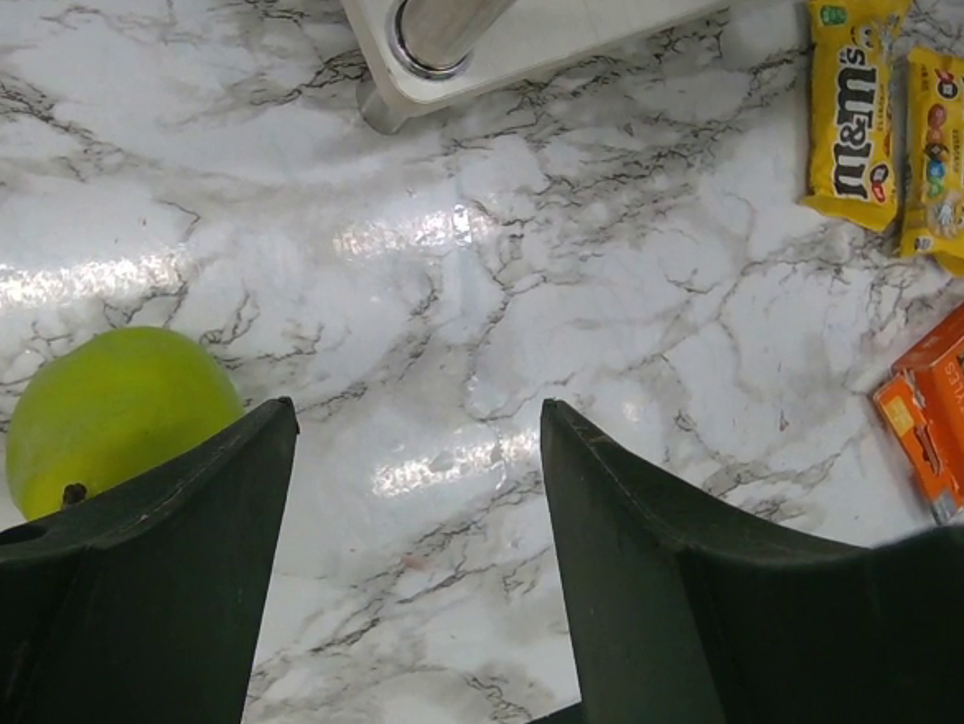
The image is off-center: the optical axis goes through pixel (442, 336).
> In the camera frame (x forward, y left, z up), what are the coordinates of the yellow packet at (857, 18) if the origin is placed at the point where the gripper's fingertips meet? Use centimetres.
(20.0, -23.4, 19.2)
